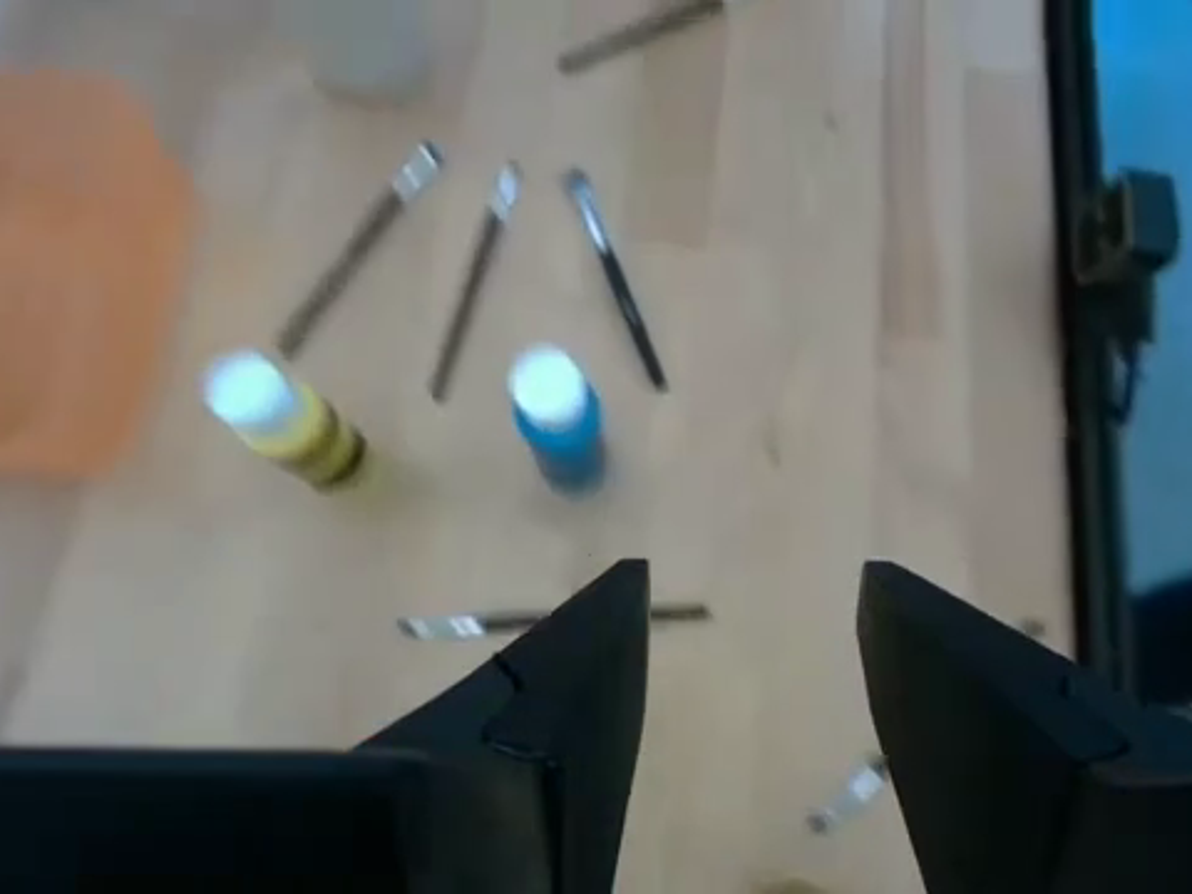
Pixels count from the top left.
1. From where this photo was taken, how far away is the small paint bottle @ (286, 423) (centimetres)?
It's about 30.5 centimetres away.
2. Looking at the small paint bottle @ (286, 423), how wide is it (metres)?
roughly 0.031 metres
